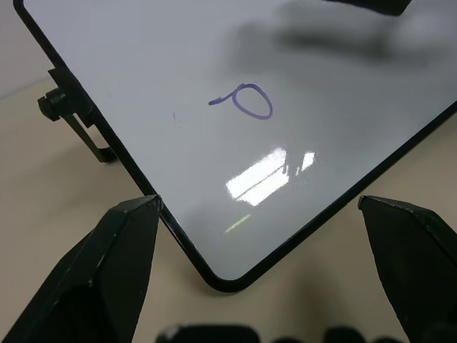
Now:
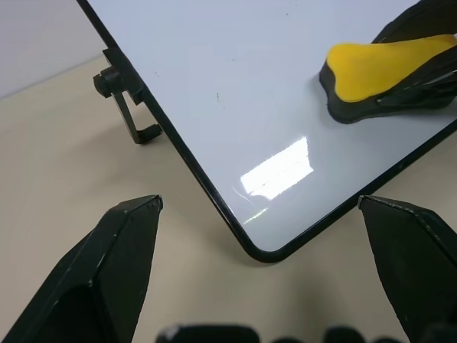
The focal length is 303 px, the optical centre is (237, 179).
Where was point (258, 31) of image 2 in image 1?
[215, 46]
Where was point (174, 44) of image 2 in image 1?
[126, 62]
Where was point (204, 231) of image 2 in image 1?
[165, 257]
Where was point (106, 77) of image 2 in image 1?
[51, 100]
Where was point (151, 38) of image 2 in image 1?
[101, 56]
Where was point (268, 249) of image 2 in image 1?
[229, 278]
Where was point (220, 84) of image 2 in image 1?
[176, 103]
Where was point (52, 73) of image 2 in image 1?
[15, 90]
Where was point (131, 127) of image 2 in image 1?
[91, 146]
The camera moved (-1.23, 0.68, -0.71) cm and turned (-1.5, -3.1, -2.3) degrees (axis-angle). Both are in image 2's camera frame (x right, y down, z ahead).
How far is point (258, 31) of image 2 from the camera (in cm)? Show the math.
Same point in image 1: (215, 46)
Lens distortion: small
Corrected for the turn = (215, 46) rotated by (1.5, 3.1, 2.3) degrees = (237, 36)
Parallax in x = 237 - 258 = -21 px
Pixels from centre = 237 - 237 = 0 px
Depth = (focal length × move right - pixels from centre × move ahead) / parallax = (303 × (-1.23) - 0 × (-0.71)) / (-21) = (-372.69 - 0) / (-21) = -372.69 / (-21) = 17.7 cm
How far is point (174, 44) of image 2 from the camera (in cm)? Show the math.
Same point in image 1: (126, 62)
Lens distortion: small
Corrected for the turn = (126, 62) rotated by (1.5, 3.1, 2.3) degrees = (148, 51)
Parallax in x = 148 - 174 = -26 px
Pixels from centre = 148 - 237 = -89 px
Depth = (focal length × move right - pixels from centre × move ahead) / parallax = (303 × (-1.23) - (-89) × (-0.71)) / (-26) = (-372.69 - 63.19) / (-26) = -435.88 / (-26) = 16.8 cm
